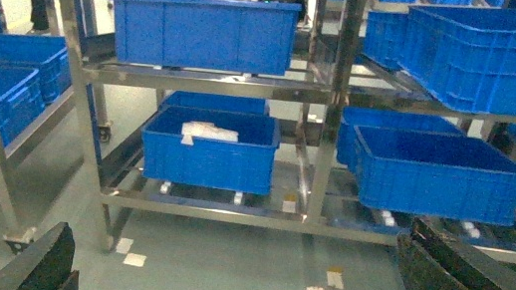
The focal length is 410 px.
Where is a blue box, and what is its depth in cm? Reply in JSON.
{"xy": [213, 163], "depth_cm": 125.2}
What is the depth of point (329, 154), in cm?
102.8
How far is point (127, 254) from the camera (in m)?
1.396
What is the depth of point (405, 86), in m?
1.103
